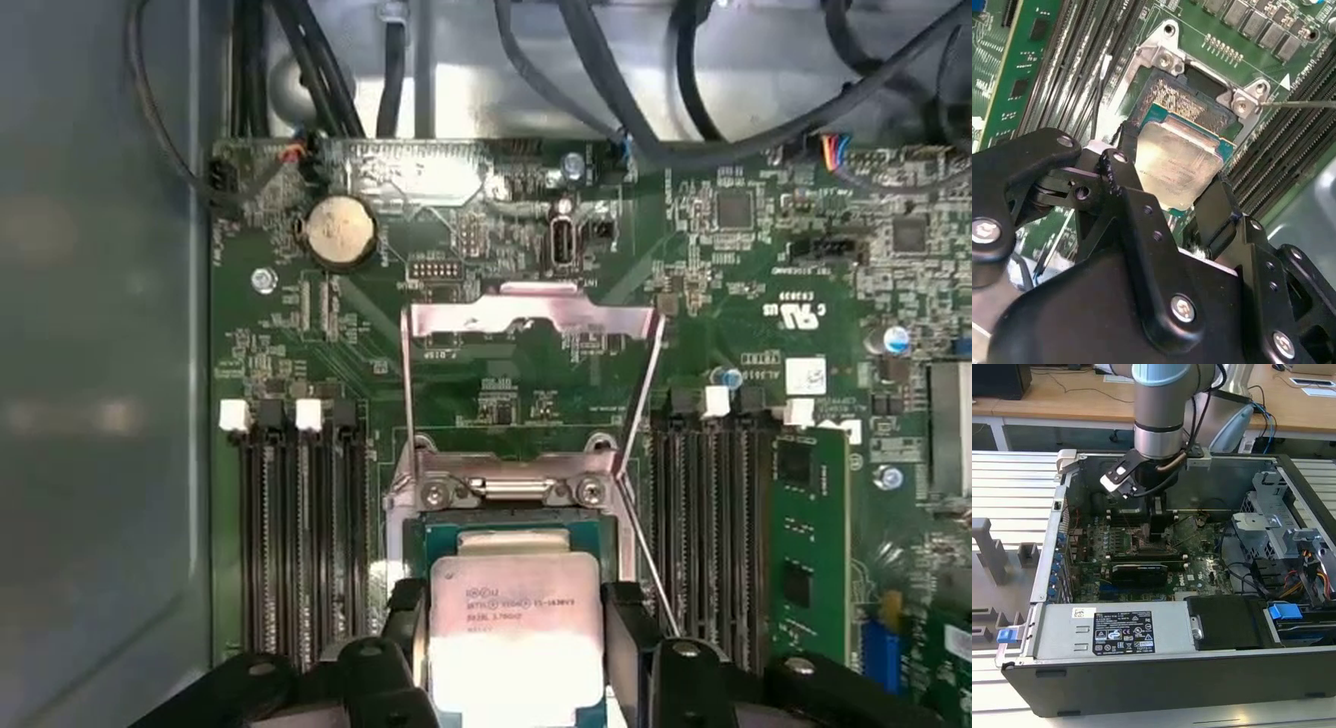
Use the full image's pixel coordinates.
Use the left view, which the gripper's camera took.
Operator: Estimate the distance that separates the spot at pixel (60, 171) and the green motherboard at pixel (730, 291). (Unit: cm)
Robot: 17.7 centimetres
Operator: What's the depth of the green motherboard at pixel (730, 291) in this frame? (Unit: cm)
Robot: 18.9 centimetres
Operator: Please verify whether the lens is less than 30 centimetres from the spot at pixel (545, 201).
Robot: yes
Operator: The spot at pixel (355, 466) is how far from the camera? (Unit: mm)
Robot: 180 millimetres
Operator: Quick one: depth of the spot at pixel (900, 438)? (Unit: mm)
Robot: 191 millimetres
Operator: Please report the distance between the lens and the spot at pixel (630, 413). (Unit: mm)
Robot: 185 millimetres
